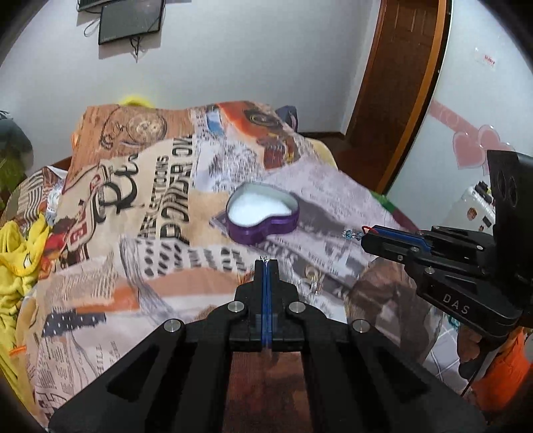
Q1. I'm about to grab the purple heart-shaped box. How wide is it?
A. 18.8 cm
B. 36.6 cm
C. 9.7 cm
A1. C. 9.7 cm

